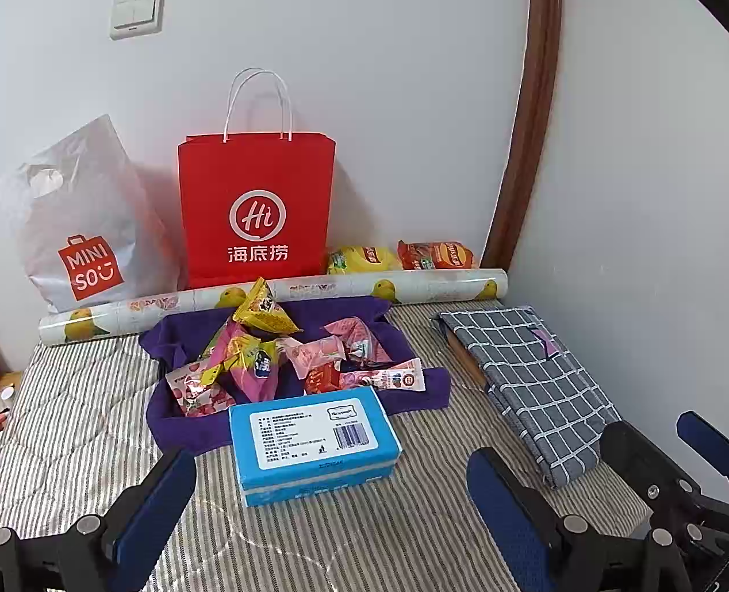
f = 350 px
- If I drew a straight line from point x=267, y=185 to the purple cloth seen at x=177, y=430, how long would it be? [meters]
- 0.354 m
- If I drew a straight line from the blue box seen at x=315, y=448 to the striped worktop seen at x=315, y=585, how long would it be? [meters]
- 0.132 m
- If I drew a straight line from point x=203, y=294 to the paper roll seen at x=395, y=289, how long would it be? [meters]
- 0.316 m
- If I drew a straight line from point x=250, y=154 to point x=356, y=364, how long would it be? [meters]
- 0.329 m
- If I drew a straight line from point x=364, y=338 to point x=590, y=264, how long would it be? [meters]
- 0.523 m
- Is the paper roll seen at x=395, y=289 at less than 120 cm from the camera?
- yep
